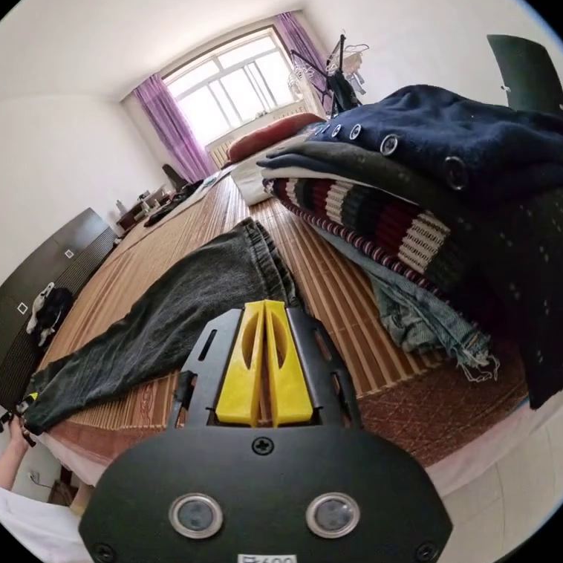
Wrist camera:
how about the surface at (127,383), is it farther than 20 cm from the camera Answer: yes
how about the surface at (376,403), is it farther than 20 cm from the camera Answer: no
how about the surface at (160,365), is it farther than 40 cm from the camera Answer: no
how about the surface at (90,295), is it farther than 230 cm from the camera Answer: no
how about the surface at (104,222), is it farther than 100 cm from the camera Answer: yes
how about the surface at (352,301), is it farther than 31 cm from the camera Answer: no
